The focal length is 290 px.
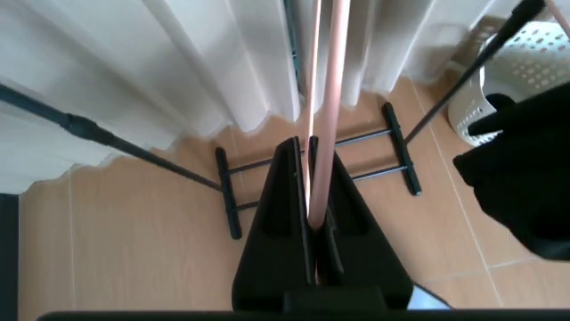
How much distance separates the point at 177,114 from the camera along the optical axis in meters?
1.086

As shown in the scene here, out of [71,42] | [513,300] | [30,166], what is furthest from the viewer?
[30,166]

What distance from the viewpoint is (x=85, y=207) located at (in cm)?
133.9

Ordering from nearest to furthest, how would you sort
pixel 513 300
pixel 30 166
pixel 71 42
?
pixel 71 42 < pixel 513 300 < pixel 30 166

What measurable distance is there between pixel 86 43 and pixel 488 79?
4.539ft

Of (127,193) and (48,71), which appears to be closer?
(48,71)

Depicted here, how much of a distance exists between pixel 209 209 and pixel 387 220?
0.740 metres

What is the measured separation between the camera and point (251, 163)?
1286 millimetres

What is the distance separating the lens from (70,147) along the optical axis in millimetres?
1152

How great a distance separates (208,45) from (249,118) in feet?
1.542

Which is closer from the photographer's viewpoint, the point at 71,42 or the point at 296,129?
the point at 71,42

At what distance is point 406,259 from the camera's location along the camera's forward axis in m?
1.090

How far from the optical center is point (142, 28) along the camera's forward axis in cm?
69.5

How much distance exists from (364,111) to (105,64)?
0.976 metres

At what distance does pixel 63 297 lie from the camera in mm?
1223

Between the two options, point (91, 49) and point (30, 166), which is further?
point (30, 166)

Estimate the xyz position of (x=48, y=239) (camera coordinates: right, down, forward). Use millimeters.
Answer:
(-1069, 358, 1313)

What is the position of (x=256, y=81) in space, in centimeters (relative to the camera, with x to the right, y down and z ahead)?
(-9.8, -29.0, 106.3)

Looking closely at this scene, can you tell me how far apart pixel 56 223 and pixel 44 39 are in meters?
1.039

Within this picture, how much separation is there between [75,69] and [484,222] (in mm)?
1426

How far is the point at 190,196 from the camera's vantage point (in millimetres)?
1287

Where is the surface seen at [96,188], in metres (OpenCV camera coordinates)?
(-0.878, 0.131, 1.360)

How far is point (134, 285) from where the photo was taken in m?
1.205
